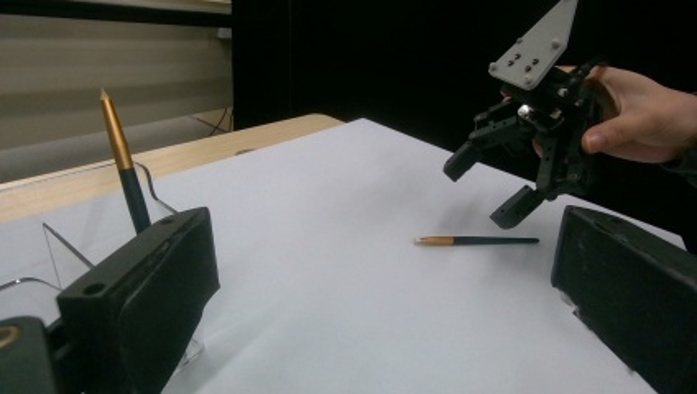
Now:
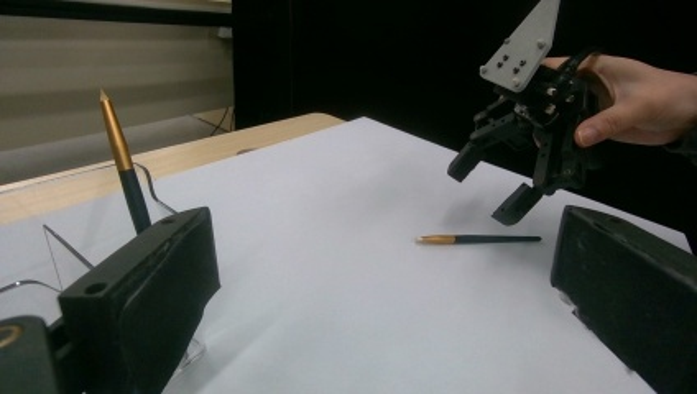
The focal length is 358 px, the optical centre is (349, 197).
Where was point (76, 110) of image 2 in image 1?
[74, 110]
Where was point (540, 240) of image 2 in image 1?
[537, 242]
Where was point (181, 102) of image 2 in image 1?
[180, 102]
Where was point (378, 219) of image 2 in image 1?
[377, 220]
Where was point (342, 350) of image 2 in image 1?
[340, 350]
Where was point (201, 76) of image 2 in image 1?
[200, 76]
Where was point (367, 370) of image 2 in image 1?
[365, 370]
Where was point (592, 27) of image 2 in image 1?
[590, 30]
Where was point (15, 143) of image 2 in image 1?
[13, 142]
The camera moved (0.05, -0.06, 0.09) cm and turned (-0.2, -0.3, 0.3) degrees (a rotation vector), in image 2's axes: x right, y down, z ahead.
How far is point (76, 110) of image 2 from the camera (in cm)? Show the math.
Match in image 1: (74, 110)
Lens distortion: small
Corrected for the turn = (74, 110) rotated by (0.2, 0.3, -0.3) degrees = (76, 110)
Disparity in x = 76 − 76 = 0 px, too small to triangulate
Estimated depth ≈ 127.3 cm
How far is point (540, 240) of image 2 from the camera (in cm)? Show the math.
Match in image 1: (537, 242)
Lens distortion: small
Corrected for the turn = (537, 242) rotated by (0.2, 0.3, -0.3) degrees = (540, 240)
Disparity in x = 540 − 540 = 0 px, too small to triangulate
Estimated depth ≈ 38.6 cm
